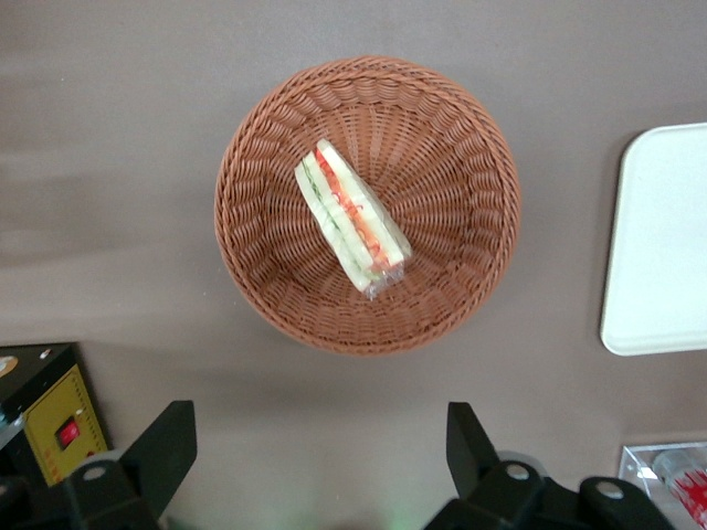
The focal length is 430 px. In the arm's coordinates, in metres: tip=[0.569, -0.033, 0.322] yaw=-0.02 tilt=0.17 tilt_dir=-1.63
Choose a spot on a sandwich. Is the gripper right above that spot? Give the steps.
Sandwich: at (352, 215)
Going straight down, the gripper lands at: (342, 250)
Offset right in the image ≈ 0.008 m
Offset up in the image ≈ 0.026 m
Image right, in the arm's axes = (cos(yaw), sin(yaw)) = (cos(-0.02), sin(-0.02)) = (1.000, -0.020)
Image up, in the arm's axes = (-sin(yaw), cos(yaw)) = (0.020, 1.000)
Move = offset right × image right + offset up × image up = 0.008 × (1.000, -0.020) + 0.026 × (0.020, 1.000) = (0.009, 0.026) m
New position = tip + move = (0.569, -0.033) + (0.009, 0.026) = (0.578, -0.007) m
Distance to move = √(0.009² + 0.026²) = 0.028 m
Lined up (within 0.02 m)? 0.028 ≥ 0.02, so no
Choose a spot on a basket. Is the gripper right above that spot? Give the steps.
Basket: at (265, 286)
Going straight down, the gripper lands at: (342, 250)
Offset right in the image ≈ -0.084 m
Offset up in the image ≈ -0.062 m
Image right, in the arm's axes = (cos(yaw), sin(yaw)) = (cos(-0.02), sin(-0.02)) = (1.000, -0.020)
Image up, in the arm's axes = (-sin(yaw), cos(yaw)) = (0.020, 1.000)
Move = offset right × image right + offset up × image up = -0.084 × (1.000, -0.020) + (-0.062) × (0.020, 1.000) = (-0.085, -0.060) m
New position = tip + move = (0.569, -0.033) + (-0.085, -0.060) = (0.484, -0.093) m
Distance to move = √((-0.085)² + (-0.060)²) = 0.104 m
Lined up (within 0.02 m)? 0.104 ≥ 0.02, so no
